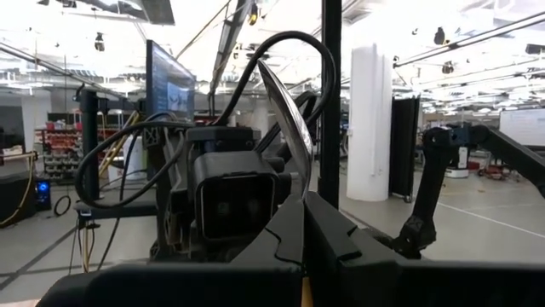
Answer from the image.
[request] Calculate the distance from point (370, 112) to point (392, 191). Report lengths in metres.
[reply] 1.43 m
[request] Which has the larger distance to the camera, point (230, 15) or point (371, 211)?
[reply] point (371, 211)
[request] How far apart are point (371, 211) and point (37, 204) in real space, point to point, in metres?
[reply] 4.95 m
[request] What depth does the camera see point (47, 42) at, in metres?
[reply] 4.62 m
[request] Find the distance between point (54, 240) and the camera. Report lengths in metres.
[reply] 3.12 m
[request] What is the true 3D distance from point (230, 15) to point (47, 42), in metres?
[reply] 3.55 m
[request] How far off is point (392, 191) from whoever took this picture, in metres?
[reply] 4.66 m
